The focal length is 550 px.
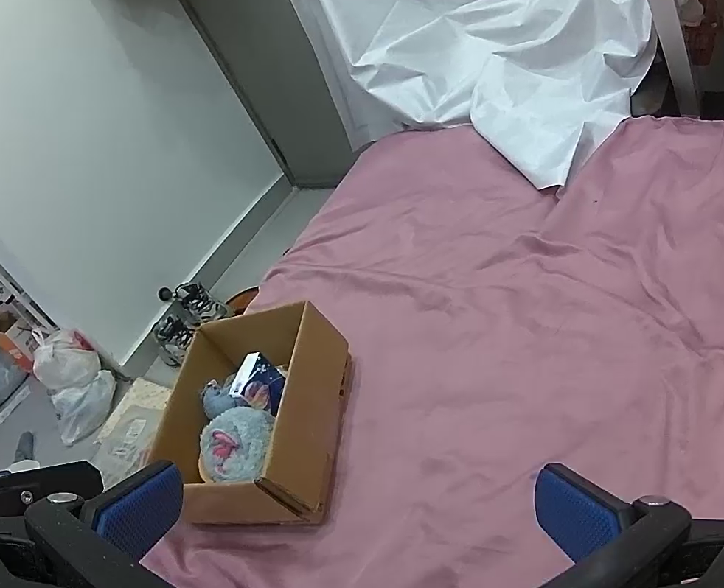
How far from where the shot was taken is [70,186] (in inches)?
54.04

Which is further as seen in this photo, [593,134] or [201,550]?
[593,134]

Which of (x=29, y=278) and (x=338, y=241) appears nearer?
(x=338, y=241)

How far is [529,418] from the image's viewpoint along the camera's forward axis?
17.00 inches

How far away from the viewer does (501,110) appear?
2.555ft

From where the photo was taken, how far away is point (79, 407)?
1.424 m

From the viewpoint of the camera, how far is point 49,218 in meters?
1.337

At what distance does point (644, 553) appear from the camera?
67 millimetres

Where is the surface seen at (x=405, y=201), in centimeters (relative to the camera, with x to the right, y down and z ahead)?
(5.9, -12.7, 74.8)

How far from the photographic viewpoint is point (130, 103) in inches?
57.96

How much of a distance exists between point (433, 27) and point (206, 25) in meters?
1.018

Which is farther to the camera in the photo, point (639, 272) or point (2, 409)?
point (2, 409)

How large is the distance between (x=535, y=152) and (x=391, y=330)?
1.022 feet

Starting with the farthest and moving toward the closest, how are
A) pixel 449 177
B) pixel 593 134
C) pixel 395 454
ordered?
1. pixel 449 177
2. pixel 593 134
3. pixel 395 454

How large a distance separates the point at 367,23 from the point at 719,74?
680 millimetres

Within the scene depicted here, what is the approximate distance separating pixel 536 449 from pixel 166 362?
1345 millimetres

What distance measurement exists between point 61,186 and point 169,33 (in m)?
0.596

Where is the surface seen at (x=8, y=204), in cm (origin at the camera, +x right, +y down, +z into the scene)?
(-93.4, -25.4, 123.4)

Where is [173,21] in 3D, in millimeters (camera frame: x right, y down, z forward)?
(-592, -877, 1533)

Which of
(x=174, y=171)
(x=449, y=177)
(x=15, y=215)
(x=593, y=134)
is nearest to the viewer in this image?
(x=593, y=134)

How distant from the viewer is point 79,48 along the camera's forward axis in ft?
4.295

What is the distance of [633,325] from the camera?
44.1cm

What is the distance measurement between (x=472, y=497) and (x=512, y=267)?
262 millimetres
